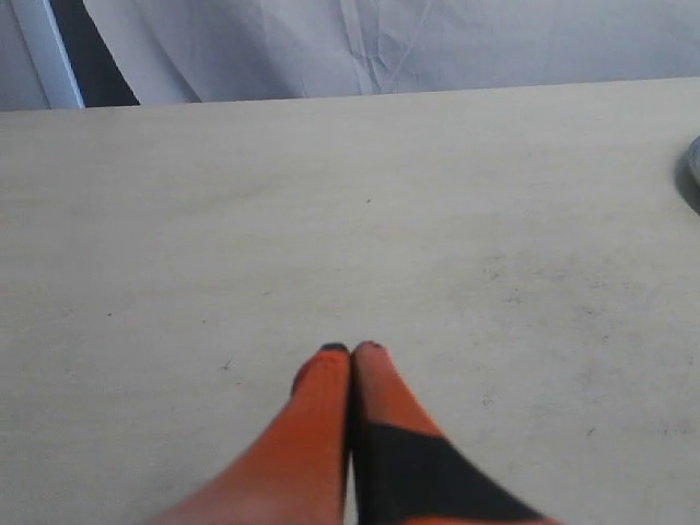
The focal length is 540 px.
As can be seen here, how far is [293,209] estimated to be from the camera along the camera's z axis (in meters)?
0.43

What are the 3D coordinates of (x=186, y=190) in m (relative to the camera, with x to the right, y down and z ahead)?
(-0.138, -0.040, 0.460)

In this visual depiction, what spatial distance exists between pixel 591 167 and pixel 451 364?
266 mm

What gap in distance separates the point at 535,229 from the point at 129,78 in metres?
0.61

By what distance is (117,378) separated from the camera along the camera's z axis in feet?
0.99

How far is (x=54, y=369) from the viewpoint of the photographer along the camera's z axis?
31.0 centimetres

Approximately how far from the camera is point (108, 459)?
264mm

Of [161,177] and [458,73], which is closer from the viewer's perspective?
[161,177]

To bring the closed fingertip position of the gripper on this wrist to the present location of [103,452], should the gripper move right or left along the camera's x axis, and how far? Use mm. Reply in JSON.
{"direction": "left", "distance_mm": 123}

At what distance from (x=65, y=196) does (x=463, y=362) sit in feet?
1.17

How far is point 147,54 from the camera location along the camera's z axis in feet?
2.49

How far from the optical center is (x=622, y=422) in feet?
0.89

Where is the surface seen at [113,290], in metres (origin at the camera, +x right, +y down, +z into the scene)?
(-0.157, 0.035, 0.361)

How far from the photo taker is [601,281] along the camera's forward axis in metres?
0.35

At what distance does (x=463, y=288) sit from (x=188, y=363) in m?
0.18

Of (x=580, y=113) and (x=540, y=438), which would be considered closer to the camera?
(x=540, y=438)

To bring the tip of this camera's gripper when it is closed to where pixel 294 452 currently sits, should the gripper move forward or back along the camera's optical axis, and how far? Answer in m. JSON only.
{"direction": "back", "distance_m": 0.045}

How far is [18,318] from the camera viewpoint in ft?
1.13

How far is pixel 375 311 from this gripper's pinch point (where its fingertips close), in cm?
22.1

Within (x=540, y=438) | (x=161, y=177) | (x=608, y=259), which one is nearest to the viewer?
(x=540, y=438)

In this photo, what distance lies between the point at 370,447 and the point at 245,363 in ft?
0.80

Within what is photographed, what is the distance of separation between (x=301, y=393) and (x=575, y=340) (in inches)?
10.45

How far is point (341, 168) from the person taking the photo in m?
0.49

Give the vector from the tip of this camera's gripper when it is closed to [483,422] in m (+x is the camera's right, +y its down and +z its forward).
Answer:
(0.067, 0.061, 0.154)

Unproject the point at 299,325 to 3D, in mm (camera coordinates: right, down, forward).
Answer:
(-31, 54, 332)

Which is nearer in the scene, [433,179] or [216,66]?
[433,179]

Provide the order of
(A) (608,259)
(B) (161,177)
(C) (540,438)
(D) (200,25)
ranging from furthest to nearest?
(D) (200,25), (B) (161,177), (A) (608,259), (C) (540,438)
